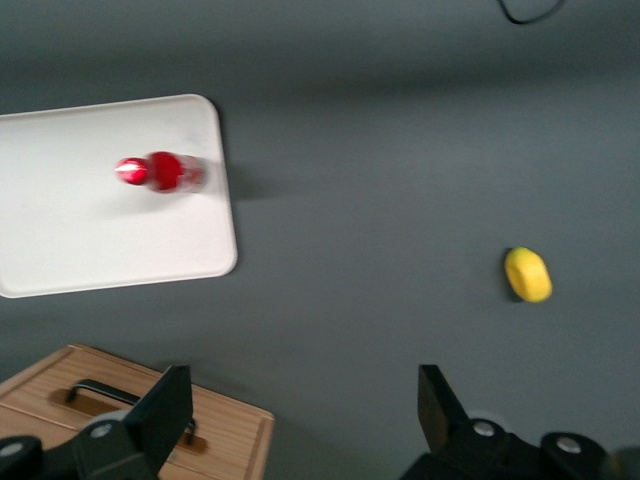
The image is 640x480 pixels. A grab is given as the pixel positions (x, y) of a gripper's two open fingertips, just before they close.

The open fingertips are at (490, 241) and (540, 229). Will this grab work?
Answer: No

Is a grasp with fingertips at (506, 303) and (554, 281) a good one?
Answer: Yes

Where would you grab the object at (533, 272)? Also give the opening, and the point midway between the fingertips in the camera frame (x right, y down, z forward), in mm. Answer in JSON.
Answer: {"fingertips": [[500, 282], [549, 267]], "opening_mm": 78, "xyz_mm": [302, 52, 577]}

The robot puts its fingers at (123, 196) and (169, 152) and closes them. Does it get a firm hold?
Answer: Yes

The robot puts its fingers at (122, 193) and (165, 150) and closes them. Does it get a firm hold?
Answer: Yes

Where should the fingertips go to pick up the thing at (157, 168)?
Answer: [[151, 207], [155, 137]]

